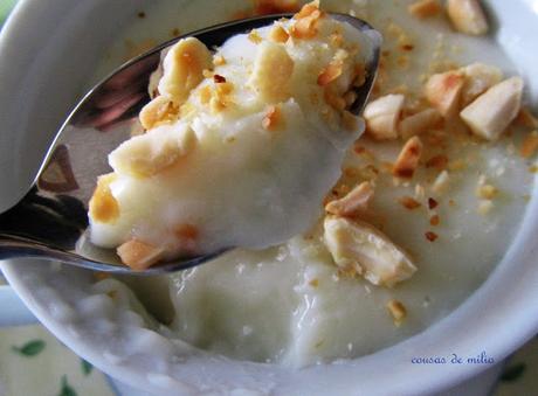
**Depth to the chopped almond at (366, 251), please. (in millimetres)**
164

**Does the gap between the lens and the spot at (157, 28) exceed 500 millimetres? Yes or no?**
no

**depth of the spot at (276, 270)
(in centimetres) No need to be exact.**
17

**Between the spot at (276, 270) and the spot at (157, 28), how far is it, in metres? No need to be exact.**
0.05

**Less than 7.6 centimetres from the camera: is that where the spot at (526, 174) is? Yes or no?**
no

